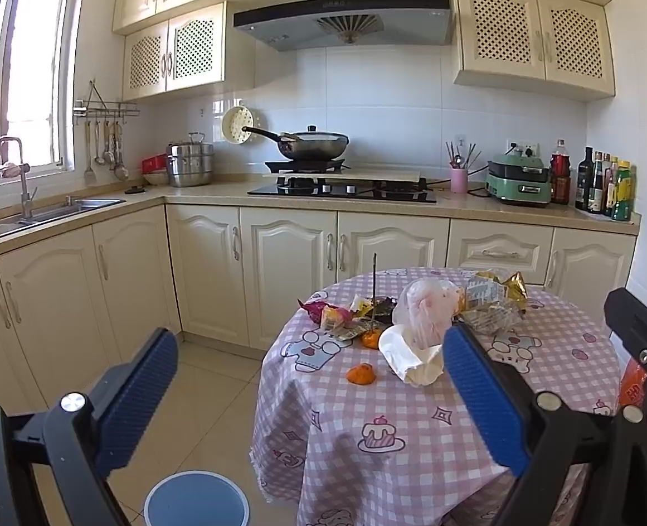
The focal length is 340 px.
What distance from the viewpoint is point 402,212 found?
3.912 feet

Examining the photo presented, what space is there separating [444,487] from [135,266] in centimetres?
142.4

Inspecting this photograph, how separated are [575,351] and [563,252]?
814mm

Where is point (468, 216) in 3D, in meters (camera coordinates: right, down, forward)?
(0.516, -0.155, 1.131)

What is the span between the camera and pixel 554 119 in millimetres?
1373

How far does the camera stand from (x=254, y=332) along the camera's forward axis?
1563 mm

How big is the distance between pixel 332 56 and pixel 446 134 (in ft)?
2.42

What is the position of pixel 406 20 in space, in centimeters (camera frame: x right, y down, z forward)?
(36.4, -100.3, 115.0)

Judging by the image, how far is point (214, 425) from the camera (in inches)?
46.86

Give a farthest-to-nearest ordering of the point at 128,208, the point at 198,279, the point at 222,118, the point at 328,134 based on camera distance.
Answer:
the point at 222,118, the point at 198,279, the point at 328,134, the point at 128,208

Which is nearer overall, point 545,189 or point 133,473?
point 133,473

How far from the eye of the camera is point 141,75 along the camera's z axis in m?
1.59

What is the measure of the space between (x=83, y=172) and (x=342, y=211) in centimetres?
145.1

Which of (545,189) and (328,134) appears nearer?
(545,189)

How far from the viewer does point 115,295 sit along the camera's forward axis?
1228 mm

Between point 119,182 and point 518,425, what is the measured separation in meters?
2.19

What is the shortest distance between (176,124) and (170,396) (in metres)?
1.65

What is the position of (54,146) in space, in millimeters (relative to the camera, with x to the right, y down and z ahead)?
(-1506, -616, 1400)

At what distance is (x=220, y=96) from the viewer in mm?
1833

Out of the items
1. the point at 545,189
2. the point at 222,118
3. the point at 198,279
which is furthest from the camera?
the point at 222,118

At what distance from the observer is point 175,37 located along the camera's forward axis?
146.6 cm

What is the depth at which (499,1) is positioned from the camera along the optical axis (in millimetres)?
1014

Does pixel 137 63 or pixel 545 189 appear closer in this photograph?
pixel 545 189
